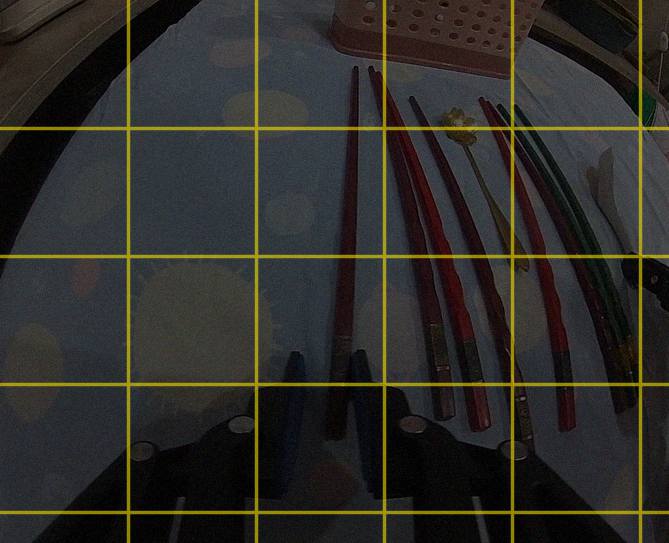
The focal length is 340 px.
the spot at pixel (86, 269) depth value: 5.1 inches
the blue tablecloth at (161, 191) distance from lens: 6.0 inches
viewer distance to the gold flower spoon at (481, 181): 7.2 inches
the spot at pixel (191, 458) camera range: 2.4 inches
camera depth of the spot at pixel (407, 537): 3.8 inches
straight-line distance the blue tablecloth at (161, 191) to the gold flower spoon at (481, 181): 7.0 inches
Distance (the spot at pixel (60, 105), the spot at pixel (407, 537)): 13.6 inches
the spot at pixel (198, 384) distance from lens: 4.5 inches
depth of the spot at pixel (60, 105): 6.8 inches
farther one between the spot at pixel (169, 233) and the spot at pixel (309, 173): The spot at pixel (309, 173)
